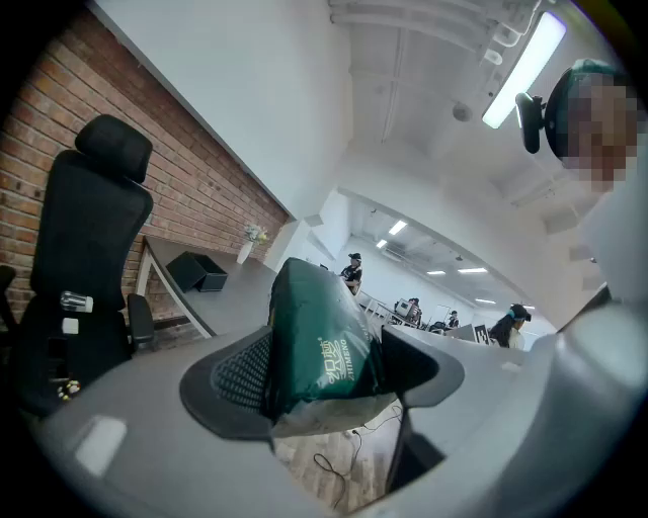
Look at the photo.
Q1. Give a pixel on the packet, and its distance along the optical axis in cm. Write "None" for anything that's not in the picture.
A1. (318, 344), 7.2 cm

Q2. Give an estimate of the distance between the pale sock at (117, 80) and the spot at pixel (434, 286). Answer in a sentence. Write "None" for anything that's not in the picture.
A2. None

